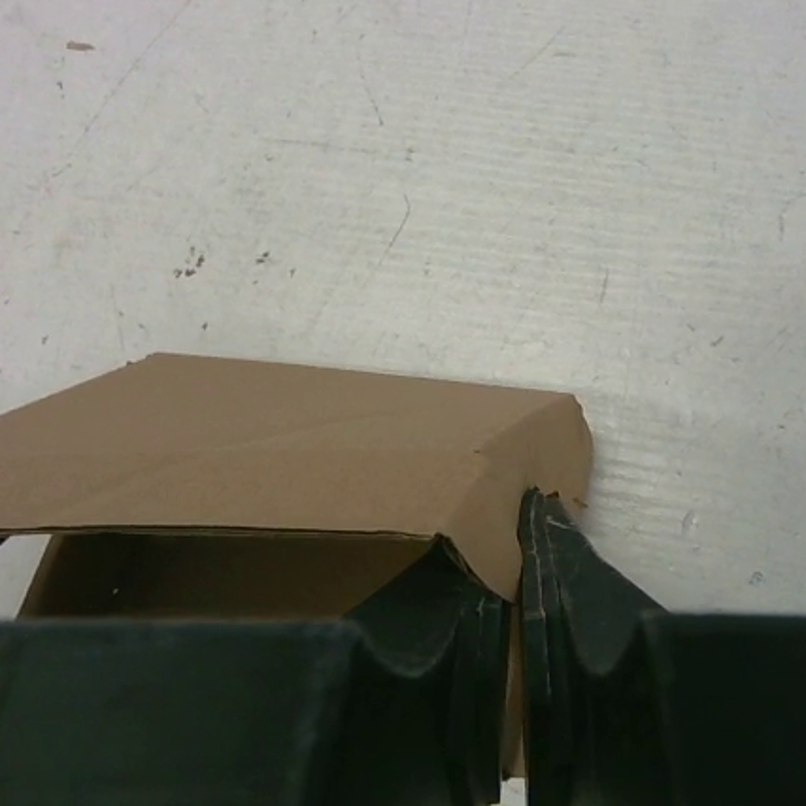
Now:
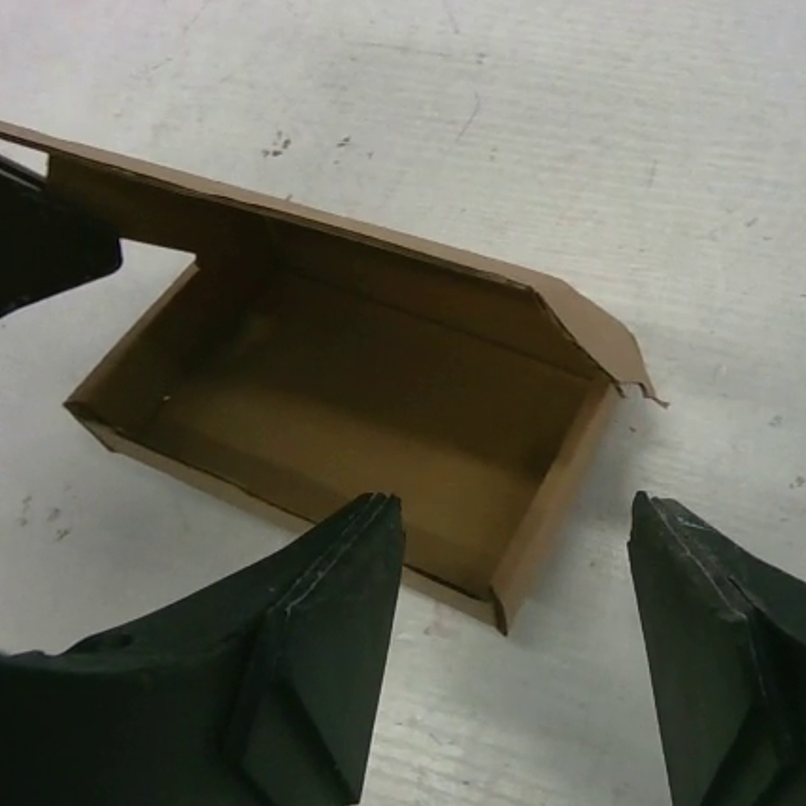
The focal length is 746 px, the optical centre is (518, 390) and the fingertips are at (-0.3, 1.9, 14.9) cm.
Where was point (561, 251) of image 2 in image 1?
[506, 381]
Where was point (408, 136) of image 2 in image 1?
[333, 249]
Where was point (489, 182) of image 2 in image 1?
[425, 301]
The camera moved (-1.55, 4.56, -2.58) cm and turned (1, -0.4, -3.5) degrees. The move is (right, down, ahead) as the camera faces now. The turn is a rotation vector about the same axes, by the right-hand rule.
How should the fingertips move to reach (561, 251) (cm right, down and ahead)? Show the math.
Same point in image 1: (506, 381)
Lens distortion: small
With the camera's turn undone = (506, 381) rotated by (-1, 0.4, 3.5) degrees = (511, 393)
Parallax in y = 393 - 251 = 142 px
Pixels from centre = 393 - 390 = 3 px
Depth = (focal length * move down - pixels from centre * move ahead) / parallax = (746 * 4.56 - 3 * (-2.58)) / 142 = (3401.76 - (-7.74)) / 142 = 3409.5 / 142 = 24.0 cm
Right of the camera = (x - centre x) * depth / focal length = (561 - 518) * 24.0 / 746 = 1.4 cm
Down from the camera = (y - centre y) * depth / focal length = (251 - 390) * 24.0 / 746 = -4.5 cm
From the fingertips = (right, down, depth) - fingertips = (1.4, -4.5, 24.0) - (-0.3, 1.9, 14.9) = (1.7, -6.4, 9.1) cm
Would the fingertips close on that exact spot? no
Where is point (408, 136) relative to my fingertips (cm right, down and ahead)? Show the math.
Same point in image 1: (333, 249)
Lens distortion: small
With the camera's turn undone = (333, 249) rotated by (-1, 0.4, 3.5) degrees = (348, 252)
Parallax in y = 252 - 136 = 116 px
Pixels from centre = 252 - 390 = -138 px
Depth = (focal length * move down - pixels from centre * move ahead) / parallax = (746 * 4.56 - (-138) * (-2.58)) / 116 = (3401.76 - 356.04) / 116 = 3045.72 / 116 = 26.3 cm
Right of the camera = (x - centre x) * depth / focal length = (408 - 518) * 26.3 / 746 = -3.9 cm
Down from the camera = (y - centre y) * depth / focal length = (136 - 390) * 26.3 / 746 = -9.0 cm
From the fingertips = (right, down, depth) - fingertips = (-3.9, -9.0, 26.3) - (-0.3, 1.9, 14.9) = (-3.6, -10.9, 11.4) cm
Would the fingertips close on that exact spot? no
